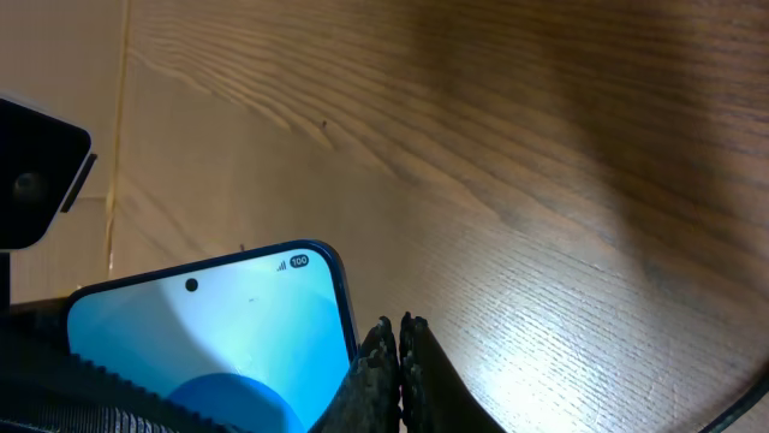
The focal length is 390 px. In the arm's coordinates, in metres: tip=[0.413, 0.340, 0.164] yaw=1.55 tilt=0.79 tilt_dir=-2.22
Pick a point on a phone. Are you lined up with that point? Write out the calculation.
Phone: at (225, 330)
Spot straight below the gripper: (566, 277)
Gap right in the image ≈ -0.033 m
Gap up in the image ≈ 0.005 m, ignoring height (the point only appears below the landing spot because of the viewpoint)
Image right, in the arm's axes = (cos(yaw), sin(yaw)) = (cos(1.55), sin(1.55)) = (0.021, 1.000)
Image up, in the arm's axes = (-sin(yaw), cos(yaw)) = (-1.000, 0.021)
Move = gap right × image right + gap up × image up = -0.033 × (0.021, 1.000) + 0.005 × (-1.000, 0.021) = (-0.006, -0.033) m
Target = tip + move = (0.413, 0.340) + (-0.006, -0.033) = (0.407, 0.307) m
Distance to move = √((-0.006)² + (-0.033)²) = 0.034 m
Lined up (within 0.02 m)? 0.034 ≥ 0.02, so no
